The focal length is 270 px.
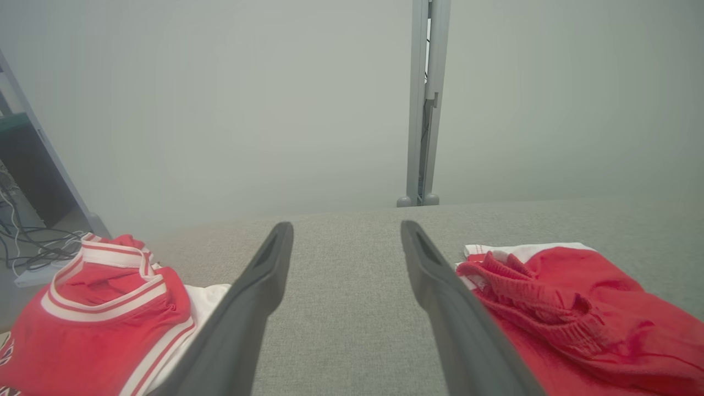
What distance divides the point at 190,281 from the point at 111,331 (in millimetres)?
103

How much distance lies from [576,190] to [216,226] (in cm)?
89.6

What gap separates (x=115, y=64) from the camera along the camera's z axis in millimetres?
591

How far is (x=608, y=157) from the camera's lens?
26.44 inches

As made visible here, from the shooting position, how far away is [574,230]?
35.1cm

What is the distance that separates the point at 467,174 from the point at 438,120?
6.78 inches

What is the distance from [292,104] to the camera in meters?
0.630

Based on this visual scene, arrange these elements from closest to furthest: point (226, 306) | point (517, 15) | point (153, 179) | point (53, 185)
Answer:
point (226, 306)
point (517, 15)
point (153, 179)
point (53, 185)

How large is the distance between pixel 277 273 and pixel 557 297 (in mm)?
201

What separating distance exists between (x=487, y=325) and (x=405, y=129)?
64.0 cm

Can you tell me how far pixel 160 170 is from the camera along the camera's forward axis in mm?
729

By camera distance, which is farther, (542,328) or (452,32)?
(452,32)

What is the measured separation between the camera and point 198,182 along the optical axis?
74.5cm

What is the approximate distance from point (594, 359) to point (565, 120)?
0.660m

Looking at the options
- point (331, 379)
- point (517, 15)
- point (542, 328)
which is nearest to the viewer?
point (542, 328)

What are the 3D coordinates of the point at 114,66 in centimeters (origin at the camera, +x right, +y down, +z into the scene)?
(-55.0, -33.6, 59.3)

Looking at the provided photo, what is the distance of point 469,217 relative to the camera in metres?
0.407

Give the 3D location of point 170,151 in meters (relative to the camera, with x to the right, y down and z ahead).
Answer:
(-0.479, -0.159, 0.699)

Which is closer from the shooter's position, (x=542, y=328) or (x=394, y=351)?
(x=542, y=328)

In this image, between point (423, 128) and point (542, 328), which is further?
point (423, 128)

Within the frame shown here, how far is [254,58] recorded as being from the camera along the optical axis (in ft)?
1.903

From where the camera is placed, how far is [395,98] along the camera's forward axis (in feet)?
2.021

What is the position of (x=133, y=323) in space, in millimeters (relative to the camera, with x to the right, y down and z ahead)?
(-199, 102, 237)
